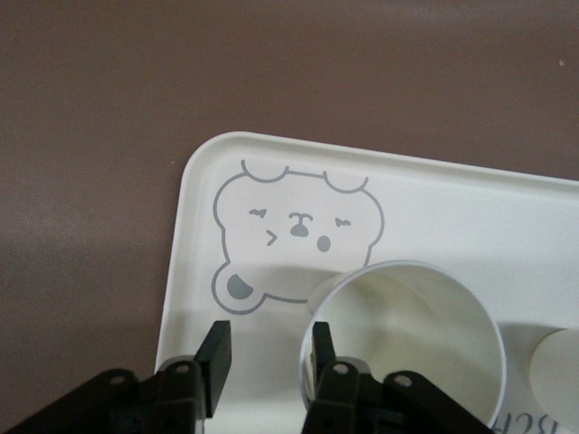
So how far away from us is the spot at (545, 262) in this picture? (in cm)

22.7 cm

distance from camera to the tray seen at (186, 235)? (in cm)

20.2 cm

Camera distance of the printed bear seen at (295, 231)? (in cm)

21.0 cm

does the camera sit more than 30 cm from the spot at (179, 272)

No

